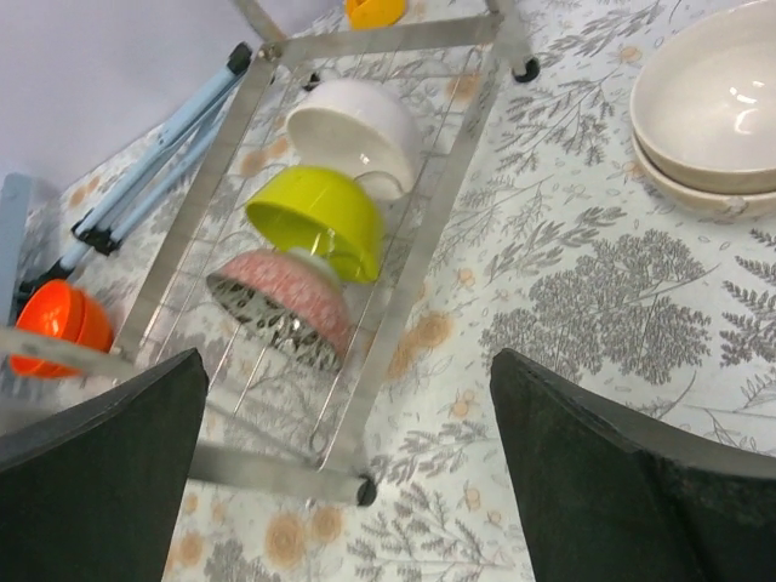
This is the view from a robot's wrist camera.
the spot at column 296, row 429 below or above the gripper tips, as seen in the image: below
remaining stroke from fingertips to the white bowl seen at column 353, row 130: 9.9 inches
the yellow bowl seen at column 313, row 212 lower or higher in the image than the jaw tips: higher
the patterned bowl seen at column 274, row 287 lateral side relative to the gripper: left
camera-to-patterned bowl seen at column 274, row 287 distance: 12.9 inches
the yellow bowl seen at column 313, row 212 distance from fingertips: 8.3 inches
